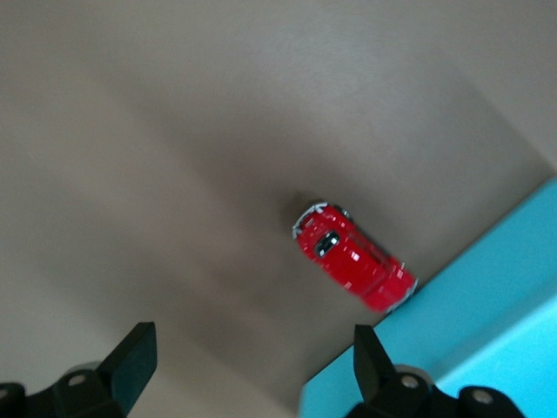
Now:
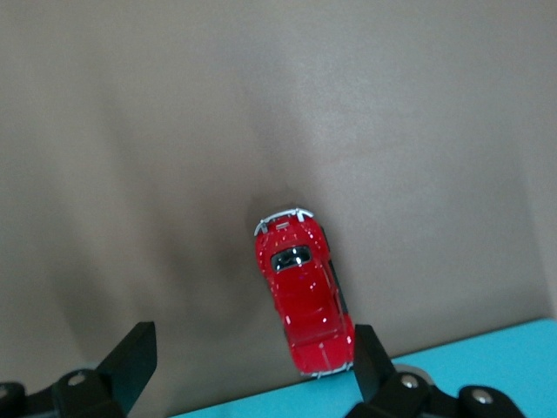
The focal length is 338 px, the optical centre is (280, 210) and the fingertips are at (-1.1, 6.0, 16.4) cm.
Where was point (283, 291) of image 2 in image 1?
[335, 267]
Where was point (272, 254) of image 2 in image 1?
[314, 245]
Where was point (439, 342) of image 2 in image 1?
[473, 240]
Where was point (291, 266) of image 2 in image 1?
[331, 247]
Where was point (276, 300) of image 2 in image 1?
[333, 275]
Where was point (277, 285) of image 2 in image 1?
[327, 265]
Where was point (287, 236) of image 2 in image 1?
[317, 226]
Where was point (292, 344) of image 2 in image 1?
[361, 297]
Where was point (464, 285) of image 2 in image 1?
[472, 189]
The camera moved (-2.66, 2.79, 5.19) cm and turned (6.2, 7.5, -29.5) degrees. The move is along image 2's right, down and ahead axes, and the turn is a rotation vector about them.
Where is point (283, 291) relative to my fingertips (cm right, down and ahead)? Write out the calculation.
Same point in image 1: (335, 267)
Lens distortion: small
Corrected for the turn = (335, 267) rotated by (-6.2, -7.5, 29.5) degrees = (248, 312)
Parallax in x = 248 - 283 = -35 px
Pixels from centre = 248 - 280 = -32 px
Depth = (focal length * move right - pixels from centre * move ahead) / parallax = (338 * (-2.66) - (-32) * 5.19) / (-35) = (-899.08 - (-166.08)) / (-35) = -733 / (-35) = 20.9 cm
Right of the camera = (x - centre x) * depth / focal length = (283 - 280) * 20.9 / 338 = 0.2 cm
Down from the camera = (y - centre y) * depth / focal length = (291 - 210) * 20.9 / 338 = 5.0 cm
From the fingertips = (right, down, depth) - fingertips = (0.2, 5.0, 20.9) - (-1.1, 6.0, 16.4) = (1.3, -1.0, 4.5) cm
Between the fingers? no
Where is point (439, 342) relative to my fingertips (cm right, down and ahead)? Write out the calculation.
Same point in image 1: (473, 240)
Lens distortion: small
Corrected for the turn = (473, 240) rotated by (-6.2, -7.5, 29.5) degrees = (378, 351)
Parallax in x = 378 - 439 = -61 px
Pixels from centre = 378 - 280 = 98 px
Depth = (focal length * move right - pixels from centre * move ahead) / parallax = (338 * (-2.66) - 98 * 5.19) / (-61) = (-899.08 - 508.62) / (-61) = -1407.7 / (-61) = 23.1 cm
Right of the camera = (x - centre x) * depth / focal length = (439 - 280) * 23.1 / 338 = 10.9 cm
Down from the camera = (y - centre y) * depth / focal length = (342 - 210) * 23.1 / 338 = 9.0 cm
From the fingertips = (right, down, depth) - fingertips = (10.9, 9.0, 23.1) - (-1.1, 6.0, 16.4) = (12.0, 3.0, 6.7) cm
Between the fingers? no
